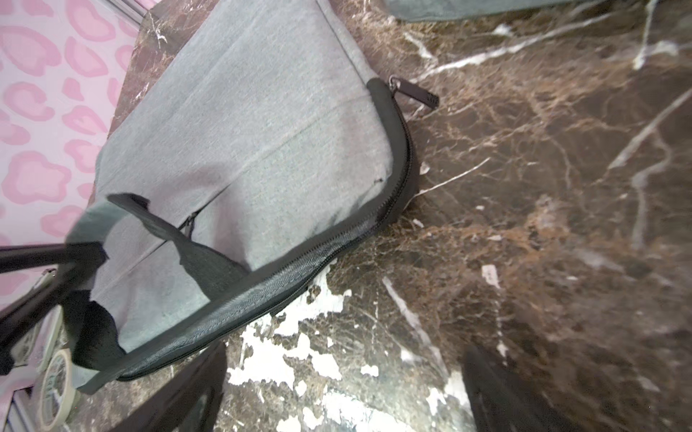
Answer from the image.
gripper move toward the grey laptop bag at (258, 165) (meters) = left: 0.060; up: 0.043; forward: 0.101
